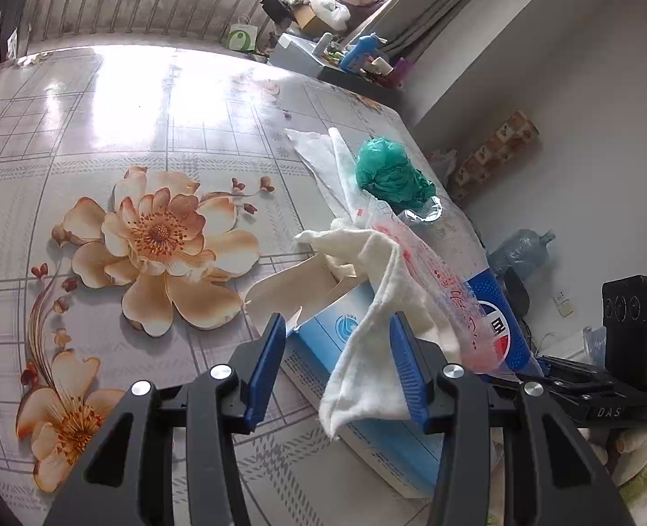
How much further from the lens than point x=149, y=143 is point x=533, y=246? 39.5 inches.
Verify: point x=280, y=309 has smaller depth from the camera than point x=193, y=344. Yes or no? No.
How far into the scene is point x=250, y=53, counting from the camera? 62.4 inches.
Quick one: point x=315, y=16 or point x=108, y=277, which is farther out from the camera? Point x=315, y=16.
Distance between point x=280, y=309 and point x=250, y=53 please 86.0 inches.
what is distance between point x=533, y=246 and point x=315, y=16 66.8 inches.
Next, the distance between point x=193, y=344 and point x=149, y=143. 6.2 inches.
